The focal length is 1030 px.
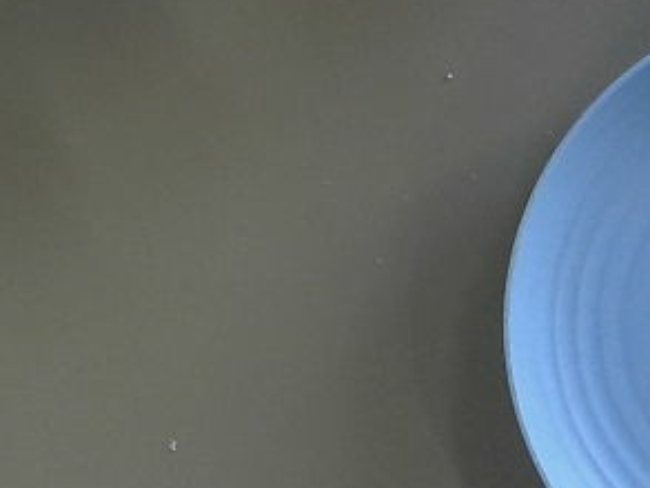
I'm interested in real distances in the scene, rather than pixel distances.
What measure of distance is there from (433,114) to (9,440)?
0.202m

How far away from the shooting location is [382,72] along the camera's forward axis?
39.1 cm

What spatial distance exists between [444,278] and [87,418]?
144 mm

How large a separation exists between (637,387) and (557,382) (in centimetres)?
3.1

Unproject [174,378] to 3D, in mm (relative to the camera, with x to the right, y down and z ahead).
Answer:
(-57, 51, 385)

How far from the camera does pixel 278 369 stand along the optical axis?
385 millimetres

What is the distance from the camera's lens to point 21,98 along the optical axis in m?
0.391

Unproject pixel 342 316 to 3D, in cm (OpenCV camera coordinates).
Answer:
(0.6, 2.7, 38.6)

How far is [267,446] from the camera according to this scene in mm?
383

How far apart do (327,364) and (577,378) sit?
0.089 meters

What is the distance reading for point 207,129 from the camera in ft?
1.280

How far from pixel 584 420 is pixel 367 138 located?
12.8 centimetres

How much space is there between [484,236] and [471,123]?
4.2 cm

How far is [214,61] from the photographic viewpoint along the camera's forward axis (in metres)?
0.391

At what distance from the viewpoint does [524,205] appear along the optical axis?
389 millimetres

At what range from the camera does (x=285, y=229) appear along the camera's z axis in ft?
1.272

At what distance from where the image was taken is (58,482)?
38.3 centimetres

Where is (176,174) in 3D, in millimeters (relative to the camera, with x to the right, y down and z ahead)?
(-56, -27, 389)
